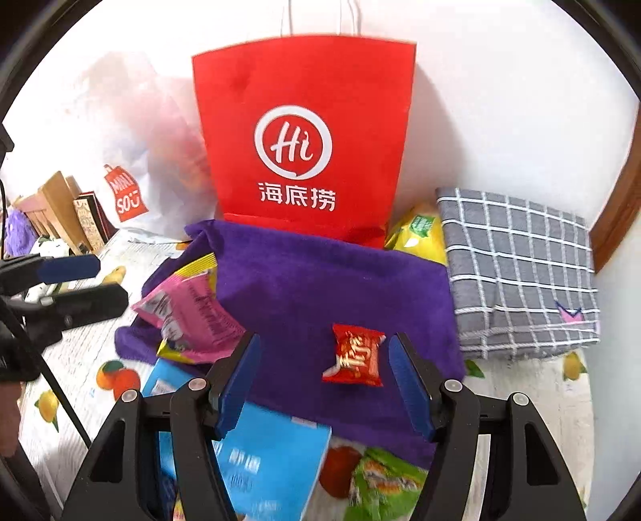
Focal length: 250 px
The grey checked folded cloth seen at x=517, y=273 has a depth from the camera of 10.3 inches.
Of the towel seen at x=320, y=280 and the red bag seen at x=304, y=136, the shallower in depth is the red bag.
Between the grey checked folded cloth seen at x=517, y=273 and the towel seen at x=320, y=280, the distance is 10.6 inches.
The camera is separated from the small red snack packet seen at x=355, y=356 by 8.4 inches.
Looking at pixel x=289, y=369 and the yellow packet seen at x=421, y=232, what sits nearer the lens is pixel x=289, y=369.
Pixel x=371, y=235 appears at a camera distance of 11.6 inches.
